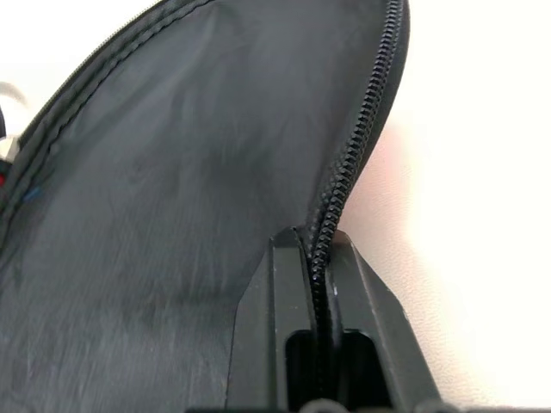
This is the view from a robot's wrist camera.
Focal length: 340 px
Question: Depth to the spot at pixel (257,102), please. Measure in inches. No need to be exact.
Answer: About 5 in.

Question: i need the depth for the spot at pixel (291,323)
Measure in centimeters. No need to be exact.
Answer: Depth: 6 cm.

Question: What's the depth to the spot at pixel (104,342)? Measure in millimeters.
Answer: It's about 102 mm away.

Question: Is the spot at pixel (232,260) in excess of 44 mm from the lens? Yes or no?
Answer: yes

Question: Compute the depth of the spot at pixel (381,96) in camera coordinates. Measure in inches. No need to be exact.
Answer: Estimated at 3 in.

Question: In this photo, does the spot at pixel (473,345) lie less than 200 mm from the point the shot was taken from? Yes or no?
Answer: yes

